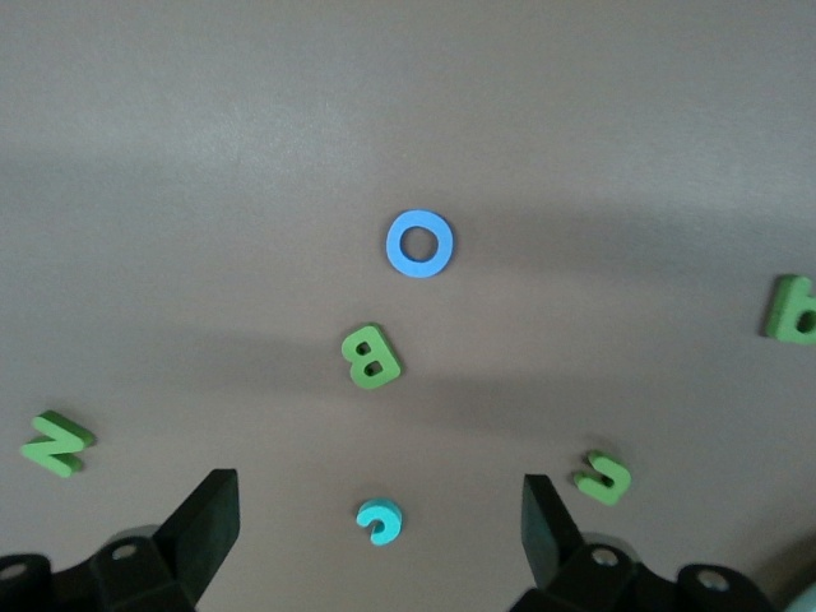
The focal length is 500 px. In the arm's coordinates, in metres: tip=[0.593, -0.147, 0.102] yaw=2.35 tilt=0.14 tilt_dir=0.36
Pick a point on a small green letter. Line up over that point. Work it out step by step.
Small green letter: pixel (375, 366)
Spot straight below the gripper: (403, 387)
Offset right in the picture ≈ -0.015 m
Offset up in the picture ≈ 0.012 m
Picture right, in the arm's axes = (cos(yaw), sin(yaw)) = (cos(2.35), sin(2.35)) = (-0.703, 0.711)
Picture up, in the arm's axes = (-sin(yaw), cos(yaw)) = (-0.711, -0.703)
Move = offset right × picture right + offset up × picture up = -0.015 × (-0.703, 0.711) + 0.012 × (-0.711, -0.703) = (0.002, -0.019) m
Target = tip + move = (0.593, -0.147) + (0.002, -0.019) = (0.595, -0.166) m
Distance to move = √(0.002² + (-0.019)²) = 0.019 m
Already lined up (within 0.02 m)? 0.019 < 0.02, so yes
